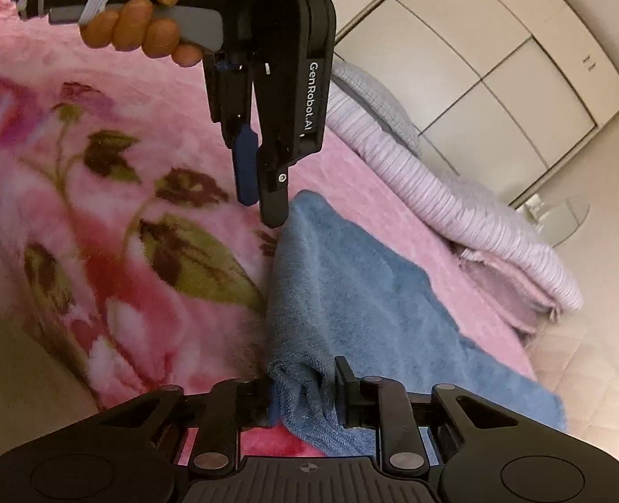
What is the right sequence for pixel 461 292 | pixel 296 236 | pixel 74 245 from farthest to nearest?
pixel 461 292 > pixel 296 236 > pixel 74 245

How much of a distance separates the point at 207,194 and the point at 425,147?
2.109 meters

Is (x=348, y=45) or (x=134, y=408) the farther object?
(x=348, y=45)

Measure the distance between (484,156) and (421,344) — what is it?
7.073 ft

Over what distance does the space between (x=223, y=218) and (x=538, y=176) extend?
2445mm

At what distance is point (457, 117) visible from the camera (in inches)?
75.44

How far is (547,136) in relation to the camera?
1.810m

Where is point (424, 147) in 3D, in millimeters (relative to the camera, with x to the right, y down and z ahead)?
(752, -700, 2036)

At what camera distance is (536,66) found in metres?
1.662

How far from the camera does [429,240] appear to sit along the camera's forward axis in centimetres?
78.0

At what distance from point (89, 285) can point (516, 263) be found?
1008 mm

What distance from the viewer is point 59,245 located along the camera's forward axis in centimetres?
11.9

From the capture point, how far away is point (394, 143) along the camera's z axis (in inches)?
33.42

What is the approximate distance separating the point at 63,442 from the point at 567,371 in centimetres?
110.6

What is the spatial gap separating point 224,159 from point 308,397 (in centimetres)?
20.2

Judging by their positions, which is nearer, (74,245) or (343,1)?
(74,245)

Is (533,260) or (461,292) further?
(533,260)

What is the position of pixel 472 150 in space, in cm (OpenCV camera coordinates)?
(108.0, -70.0, 196.4)

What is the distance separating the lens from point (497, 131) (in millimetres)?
1880

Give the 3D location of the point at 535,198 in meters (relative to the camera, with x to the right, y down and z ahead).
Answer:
(1.471, -0.384, 1.798)

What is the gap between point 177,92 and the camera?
0.298m

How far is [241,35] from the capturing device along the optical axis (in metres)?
0.132

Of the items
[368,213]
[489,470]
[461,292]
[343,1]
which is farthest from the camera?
[343,1]
